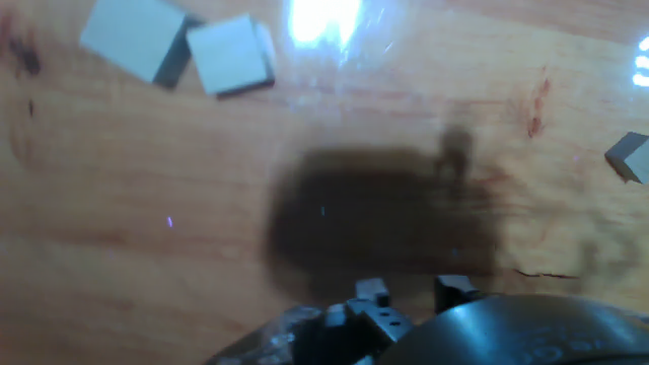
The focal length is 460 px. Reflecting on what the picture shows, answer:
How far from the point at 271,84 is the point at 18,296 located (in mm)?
326

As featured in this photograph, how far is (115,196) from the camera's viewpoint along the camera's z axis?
0.425 m

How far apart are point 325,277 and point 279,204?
85mm

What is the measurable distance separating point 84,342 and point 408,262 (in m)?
0.334

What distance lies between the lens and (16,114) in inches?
16.07

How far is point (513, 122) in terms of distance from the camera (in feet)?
1.340

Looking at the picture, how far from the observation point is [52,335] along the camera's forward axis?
0.462m

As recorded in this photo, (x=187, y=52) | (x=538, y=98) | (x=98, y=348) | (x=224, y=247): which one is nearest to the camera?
(x=187, y=52)

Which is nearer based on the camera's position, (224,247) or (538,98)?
(538,98)

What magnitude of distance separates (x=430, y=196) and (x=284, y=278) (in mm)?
160

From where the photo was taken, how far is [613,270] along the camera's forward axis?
0.443 meters

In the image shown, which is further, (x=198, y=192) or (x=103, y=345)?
(x=103, y=345)

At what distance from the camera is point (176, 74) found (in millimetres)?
386

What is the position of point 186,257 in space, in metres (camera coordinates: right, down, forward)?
(-0.139, 0.068, 0.440)

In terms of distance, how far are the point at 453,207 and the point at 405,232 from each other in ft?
0.166

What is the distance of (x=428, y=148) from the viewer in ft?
1.357

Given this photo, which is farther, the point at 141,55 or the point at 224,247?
the point at 224,247

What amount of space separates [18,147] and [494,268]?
45.3 centimetres

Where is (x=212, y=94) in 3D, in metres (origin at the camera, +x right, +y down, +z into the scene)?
(-0.104, -0.080, 0.404)

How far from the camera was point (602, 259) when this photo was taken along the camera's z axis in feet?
1.443

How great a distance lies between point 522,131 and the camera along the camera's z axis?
410 mm

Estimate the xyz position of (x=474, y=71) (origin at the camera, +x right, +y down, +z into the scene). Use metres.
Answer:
(0.124, -0.099, 0.398)

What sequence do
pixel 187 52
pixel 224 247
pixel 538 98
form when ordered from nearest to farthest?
pixel 187 52 < pixel 538 98 < pixel 224 247
